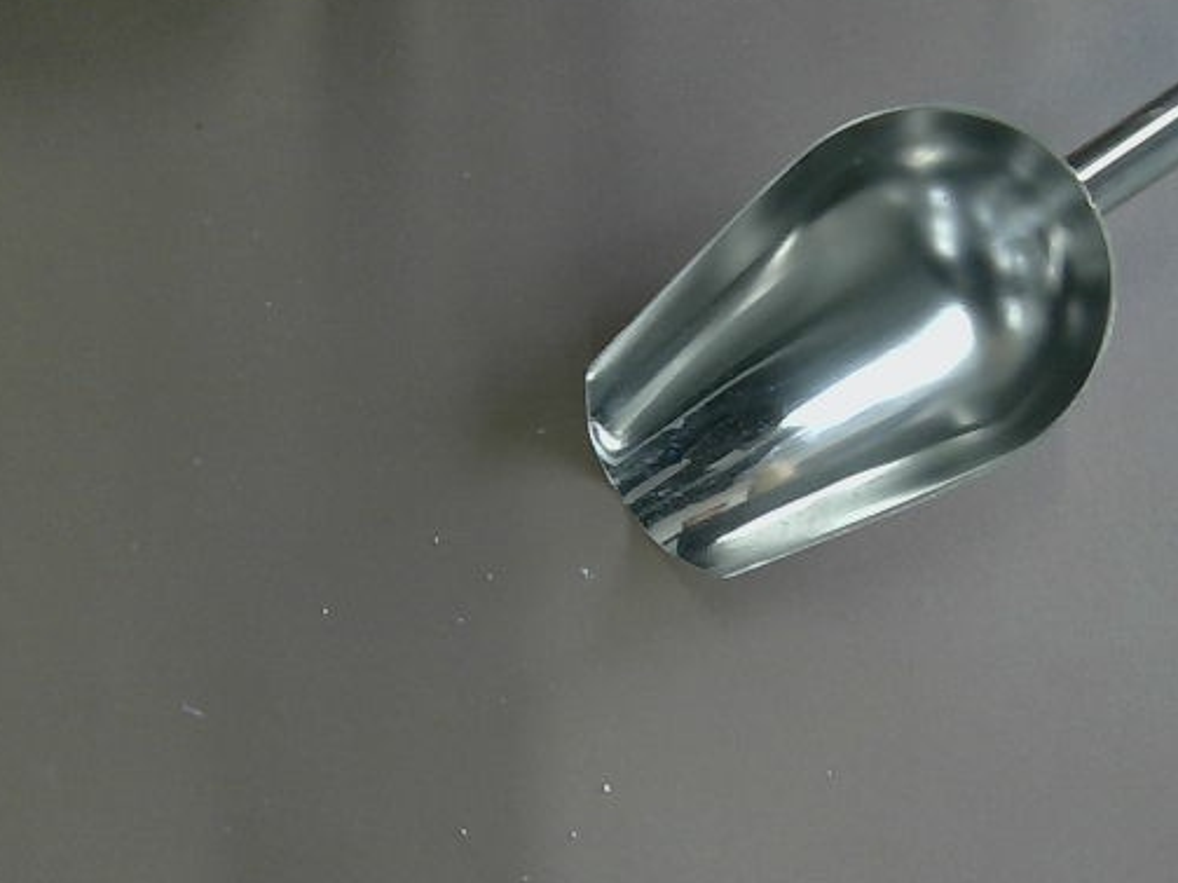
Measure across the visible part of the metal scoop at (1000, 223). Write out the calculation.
Actual size ≈ 8.2 cm
Endpoints: (910, 107), (1099, 351)
Apparent size = √((1099 - 910)² + (351 - 107)²) = 309 px
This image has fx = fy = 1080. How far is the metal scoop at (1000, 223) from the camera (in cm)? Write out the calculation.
Depth = focal length × actual size / apparent size = 1080 × 8.2 / 309 = 28.7 cm
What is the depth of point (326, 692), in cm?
31.1
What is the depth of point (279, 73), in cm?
31.2
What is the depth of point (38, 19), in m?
0.31
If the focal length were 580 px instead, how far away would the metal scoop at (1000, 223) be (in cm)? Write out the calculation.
Depth = focal length × actual size / apparent size = 580 × 8.2 / 309 = 15.4 cm
